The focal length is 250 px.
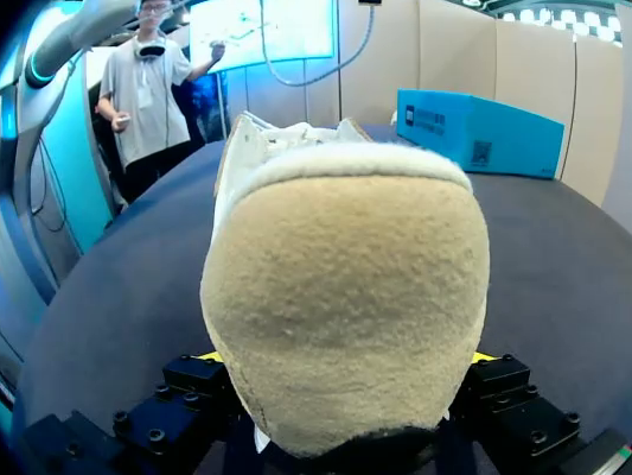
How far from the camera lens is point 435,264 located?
4.3 centimetres

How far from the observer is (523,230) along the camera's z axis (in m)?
0.213

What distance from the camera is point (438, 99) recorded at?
404 millimetres

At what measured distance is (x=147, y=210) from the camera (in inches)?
14.35

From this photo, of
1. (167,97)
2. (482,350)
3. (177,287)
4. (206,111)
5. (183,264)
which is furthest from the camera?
(206,111)

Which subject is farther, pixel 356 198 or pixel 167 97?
pixel 167 97

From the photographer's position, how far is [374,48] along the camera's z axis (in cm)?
152.9

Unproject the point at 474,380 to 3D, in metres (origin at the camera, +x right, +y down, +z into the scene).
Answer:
(0.050, 0.046, 0.059)

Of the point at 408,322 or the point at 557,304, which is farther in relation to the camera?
the point at 557,304

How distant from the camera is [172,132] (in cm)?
104.9

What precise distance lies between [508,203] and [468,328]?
0.326m

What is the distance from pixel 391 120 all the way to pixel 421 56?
66.0 centimetres

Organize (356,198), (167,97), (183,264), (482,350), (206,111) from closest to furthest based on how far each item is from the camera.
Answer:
(356,198) < (482,350) < (183,264) < (167,97) < (206,111)

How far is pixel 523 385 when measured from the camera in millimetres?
49

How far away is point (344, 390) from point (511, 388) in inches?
2.29

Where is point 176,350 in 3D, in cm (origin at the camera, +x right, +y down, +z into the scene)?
(-9.8, 7.4, 13.9)

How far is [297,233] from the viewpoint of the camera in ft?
0.148

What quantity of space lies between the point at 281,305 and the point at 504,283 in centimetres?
19.2

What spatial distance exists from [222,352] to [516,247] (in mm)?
262

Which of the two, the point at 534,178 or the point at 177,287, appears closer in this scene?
the point at 177,287

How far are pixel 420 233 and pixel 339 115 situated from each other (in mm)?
2089

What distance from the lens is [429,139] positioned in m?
0.473

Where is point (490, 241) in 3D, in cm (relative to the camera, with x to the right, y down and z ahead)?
(17.2, 0.2, 20.4)
